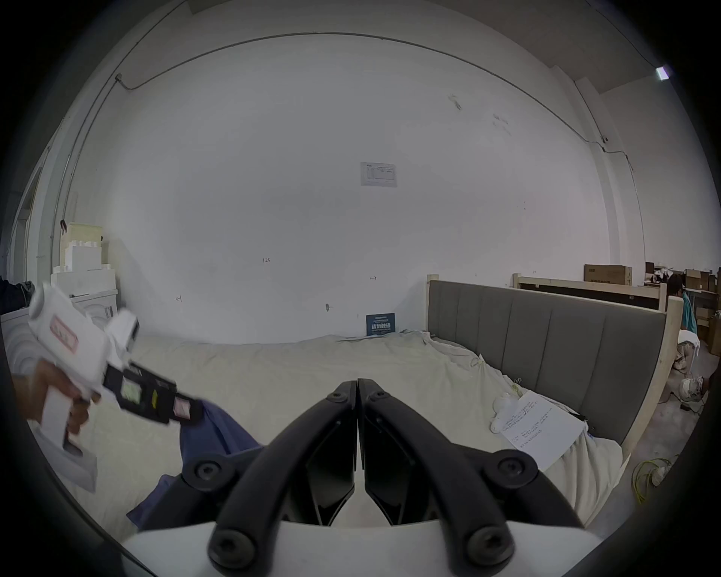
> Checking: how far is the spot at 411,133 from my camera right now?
It's roughly 3.9 ft from the lens.
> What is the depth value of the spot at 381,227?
That's 4.1 ft.
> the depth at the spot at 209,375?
The depth is 2.2 ft.
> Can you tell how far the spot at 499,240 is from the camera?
The spot at 499,240 sits about 4.6 ft away.
